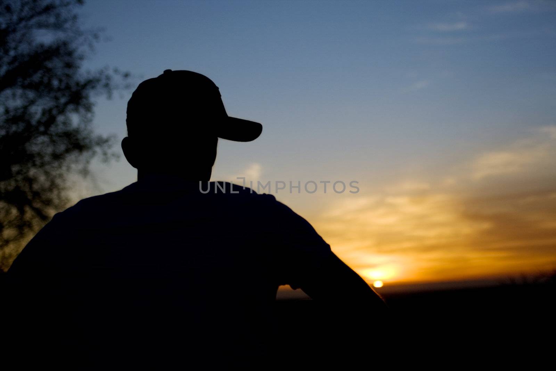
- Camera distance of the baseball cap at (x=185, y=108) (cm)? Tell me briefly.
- 104.7 cm.
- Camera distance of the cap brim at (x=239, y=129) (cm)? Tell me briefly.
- 115.0 cm.
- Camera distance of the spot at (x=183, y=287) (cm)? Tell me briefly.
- 86.5 cm.
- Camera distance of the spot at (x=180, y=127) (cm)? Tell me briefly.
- 103.5 cm.
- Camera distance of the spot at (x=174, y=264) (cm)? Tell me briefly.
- 87.4 cm.
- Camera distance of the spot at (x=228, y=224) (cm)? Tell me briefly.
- 89.0 cm.
